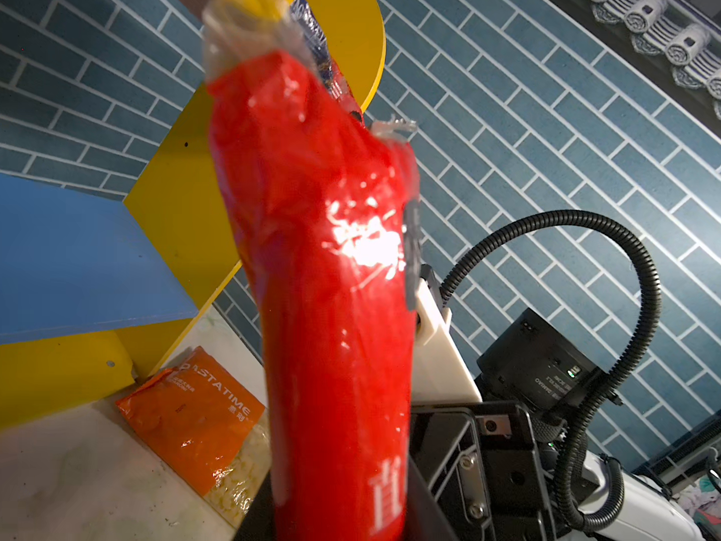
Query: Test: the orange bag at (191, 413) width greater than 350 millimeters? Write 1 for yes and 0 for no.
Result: 0
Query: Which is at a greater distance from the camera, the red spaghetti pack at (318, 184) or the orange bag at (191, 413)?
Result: orange bag
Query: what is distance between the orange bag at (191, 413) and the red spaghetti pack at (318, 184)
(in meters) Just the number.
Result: 0.475
